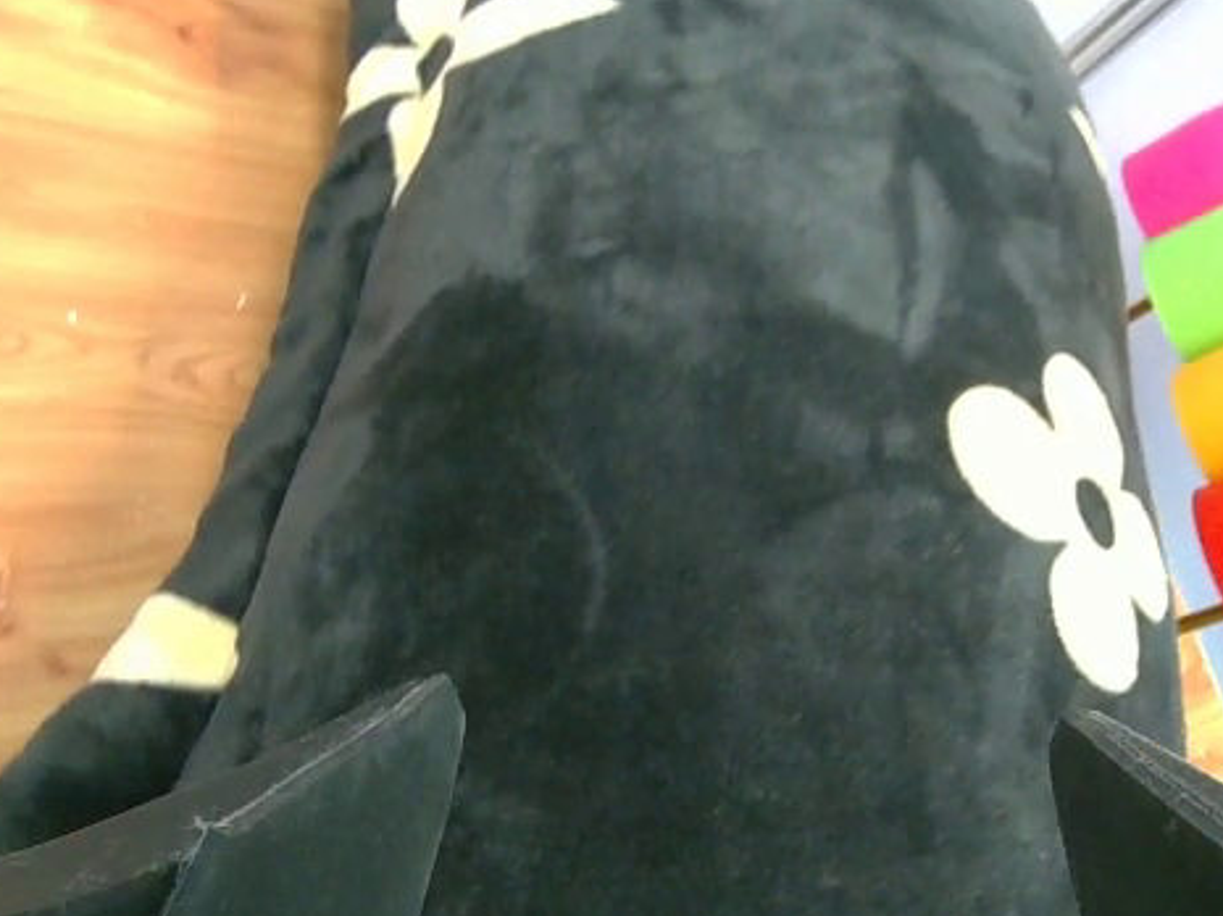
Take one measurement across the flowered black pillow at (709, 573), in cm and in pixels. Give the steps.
True span: about 30.8 cm
Opposite edges: (172, 573), (1163, 573)
Span in pixels = 1163 - 172 = 991 px
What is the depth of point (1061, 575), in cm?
29.2
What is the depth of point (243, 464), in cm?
30.8
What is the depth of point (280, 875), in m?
0.095
